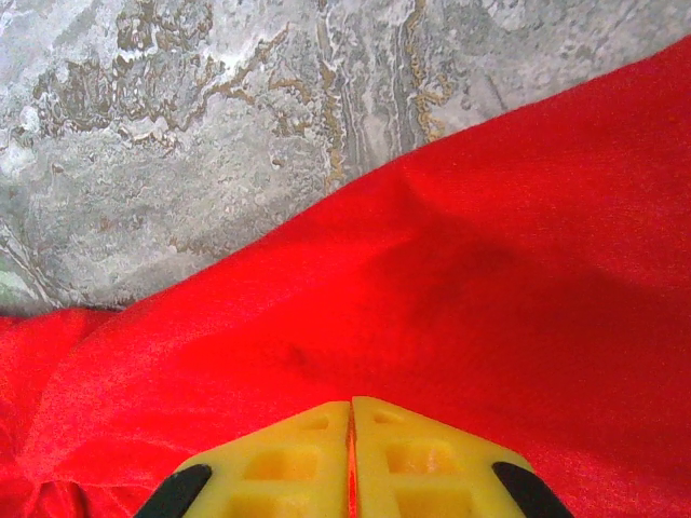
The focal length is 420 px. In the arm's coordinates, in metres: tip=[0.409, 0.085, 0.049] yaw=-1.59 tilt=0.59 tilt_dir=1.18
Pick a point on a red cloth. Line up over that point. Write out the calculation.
Red cloth: pixel (492, 285)
Where the gripper would land: (399, 371)
Gap right in the image ≈ 0.022 m
Gap up in the image ≈ 0.027 m
Image right, in the arm's axes = (cos(yaw), sin(yaw)) = (cos(-1.59), sin(-1.59)) = (-0.019, -1.000)
Image up, in the arm's axes = (-sin(yaw), cos(yaw)) = (1.000, -0.019)
Move = gap right × image right + gap up × image up = 0.022 × (-0.019, -1.000) + 0.027 × (1.000, -0.019) = (0.027, -0.023) m
Goal = tip + move = (0.409, 0.085) + (0.027, -0.023) = (0.436, 0.062) m
Length of the move = √(0.027² + (-0.023)²) = 0.035 m
Already lined up (within 0.02 m)? 0.035 ≥ 0.02, so no
